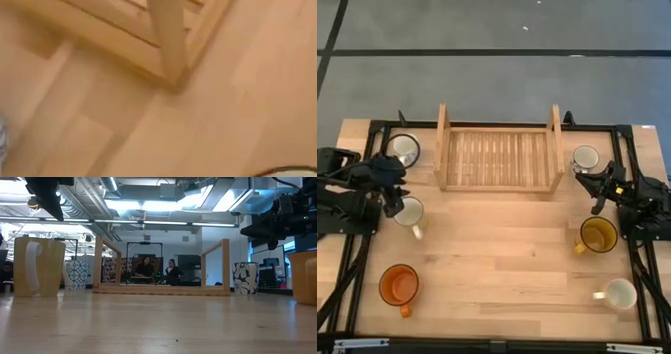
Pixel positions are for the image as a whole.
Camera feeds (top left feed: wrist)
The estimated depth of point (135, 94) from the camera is 32.2 cm.
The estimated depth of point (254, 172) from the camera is 29.3 cm.
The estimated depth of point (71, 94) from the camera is 32.7 cm.
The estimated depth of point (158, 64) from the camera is 30.3 cm.
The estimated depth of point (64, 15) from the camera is 32.6 cm.
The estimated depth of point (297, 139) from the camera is 29.7 cm.
